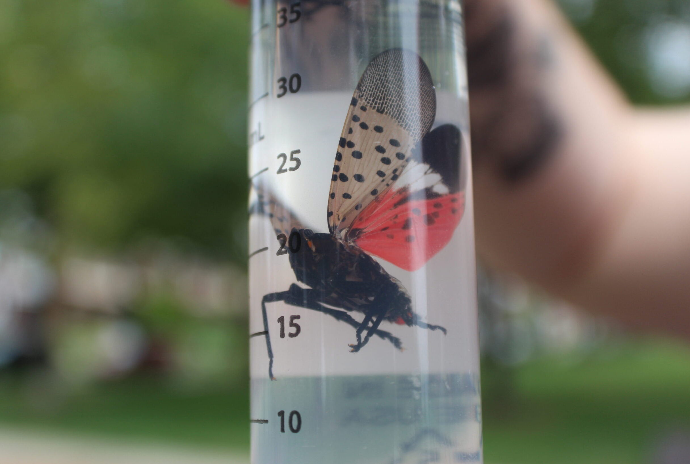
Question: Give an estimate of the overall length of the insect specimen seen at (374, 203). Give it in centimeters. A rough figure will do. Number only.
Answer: 4

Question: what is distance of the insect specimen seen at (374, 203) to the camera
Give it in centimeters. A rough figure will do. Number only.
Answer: 13

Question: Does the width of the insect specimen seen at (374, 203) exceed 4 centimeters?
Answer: no

